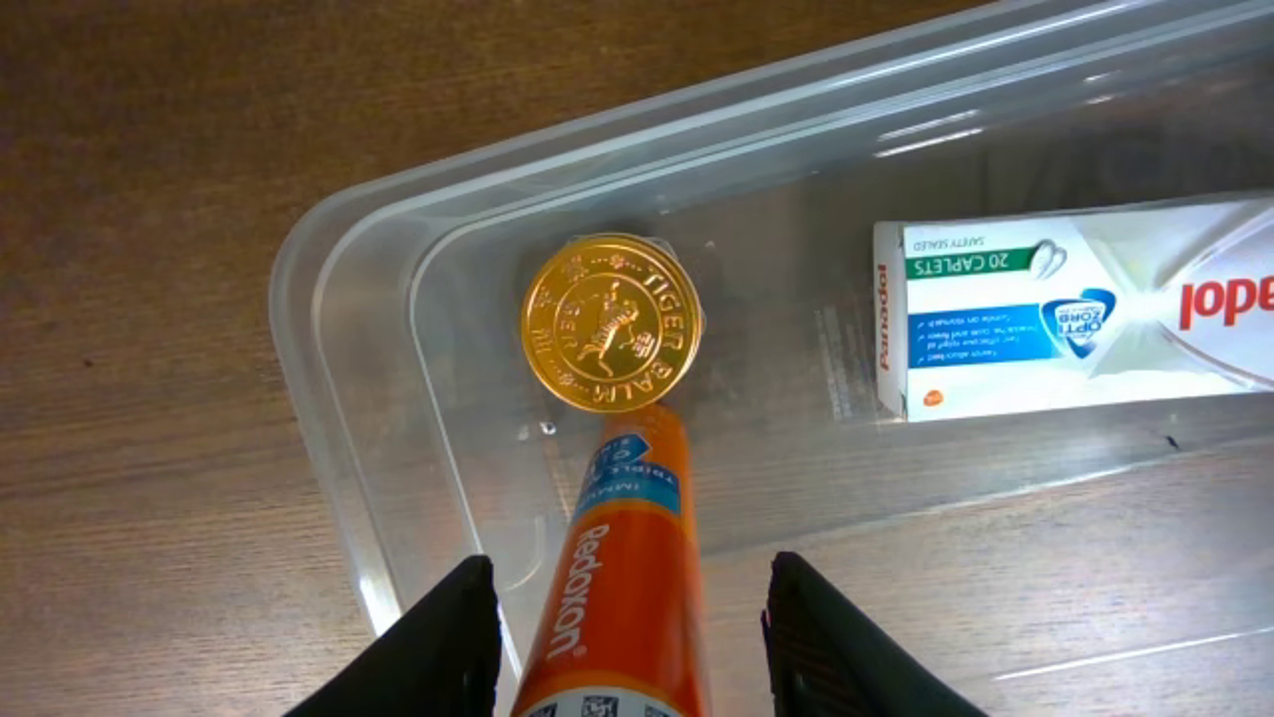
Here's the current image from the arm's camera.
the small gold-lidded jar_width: 0.040m.
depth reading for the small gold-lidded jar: 0.144m.
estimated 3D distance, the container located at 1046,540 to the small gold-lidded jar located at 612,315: 0.165m.
